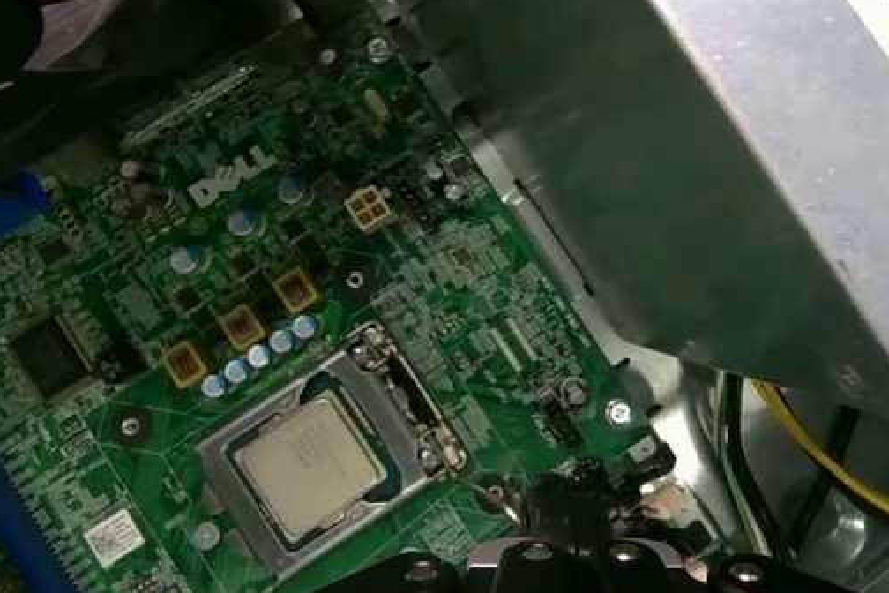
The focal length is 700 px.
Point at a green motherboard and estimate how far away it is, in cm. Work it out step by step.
Position in the image: (272, 283)
Edge pixels: (19, 493), (509, 214)
Apparent span = sqrt((509 - 19)**2 + (493 - 214)**2) = 564 px
True span ~ 15.9 cm
Distance from the camera = focal length * true span / apparent span = 700 * 15.9 / 564 = 19.7 cm
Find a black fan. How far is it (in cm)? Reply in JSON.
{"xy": [60, 50], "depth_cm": 14.4}
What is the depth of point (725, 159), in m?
0.081
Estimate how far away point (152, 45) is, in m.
0.150
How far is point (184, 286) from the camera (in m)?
0.202
